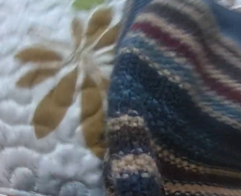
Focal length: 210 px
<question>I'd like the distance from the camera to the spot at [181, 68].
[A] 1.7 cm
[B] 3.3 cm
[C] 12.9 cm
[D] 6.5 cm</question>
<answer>C</answer>
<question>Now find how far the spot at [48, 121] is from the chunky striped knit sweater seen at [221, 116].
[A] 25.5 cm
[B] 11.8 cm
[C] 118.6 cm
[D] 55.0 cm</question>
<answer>B</answer>
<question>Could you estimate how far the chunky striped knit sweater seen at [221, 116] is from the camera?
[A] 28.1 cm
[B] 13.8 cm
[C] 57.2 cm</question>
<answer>B</answer>
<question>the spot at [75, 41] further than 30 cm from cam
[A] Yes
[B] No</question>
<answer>B</answer>
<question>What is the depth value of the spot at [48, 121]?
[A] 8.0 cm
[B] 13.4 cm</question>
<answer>B</answer>
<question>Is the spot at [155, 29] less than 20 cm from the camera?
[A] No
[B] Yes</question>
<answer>B</answer>
